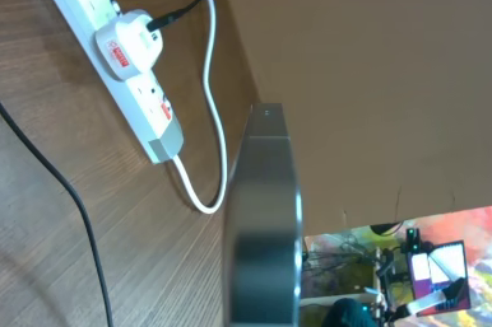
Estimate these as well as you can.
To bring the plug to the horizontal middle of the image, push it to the right.
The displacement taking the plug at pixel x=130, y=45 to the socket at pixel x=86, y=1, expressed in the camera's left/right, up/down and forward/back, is 4cm to the left, 4cm up and 0cm back.
